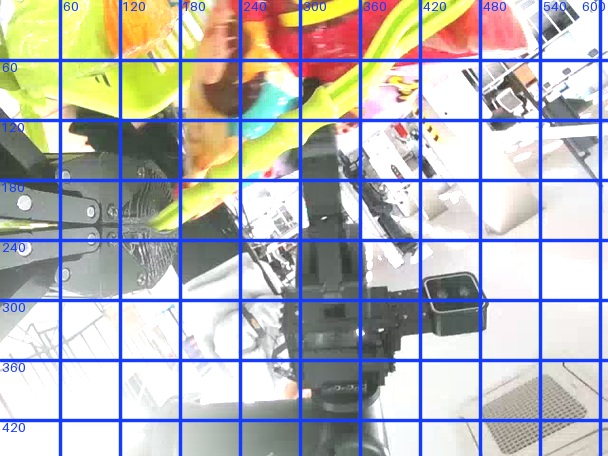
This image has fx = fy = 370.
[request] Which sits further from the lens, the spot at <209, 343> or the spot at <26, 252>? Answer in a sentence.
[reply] Checking the spot at <26, 252> against the spot at <209, 343>, the farther from the camera turns out to be the spot at <209, 343>.
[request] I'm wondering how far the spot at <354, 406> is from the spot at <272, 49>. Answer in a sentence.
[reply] The distance of the spot at <272, 49> from the spot at <354, 406> is about 22.7 centimeters.
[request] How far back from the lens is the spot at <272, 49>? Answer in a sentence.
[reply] Measured from the camera, the spot at <272, 49> is 18.0 centimeters away.
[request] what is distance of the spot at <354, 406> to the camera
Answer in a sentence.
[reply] In camera coordinates, the spot at <354, 406> has a depth of 25.4 centimeters.
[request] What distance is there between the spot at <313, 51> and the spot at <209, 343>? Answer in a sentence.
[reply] From the spot at <313, 51> to the spot at <209, 343> it is 158.9 centimeters.
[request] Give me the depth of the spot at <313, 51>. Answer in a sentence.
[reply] From the lens, the spot at <313, 51> is about 17.8 centimeters away.
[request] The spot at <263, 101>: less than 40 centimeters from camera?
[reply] Yes
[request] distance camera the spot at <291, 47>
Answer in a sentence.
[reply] The photo places the spot at <291, 47> at a depth of 17.9 centimeters.
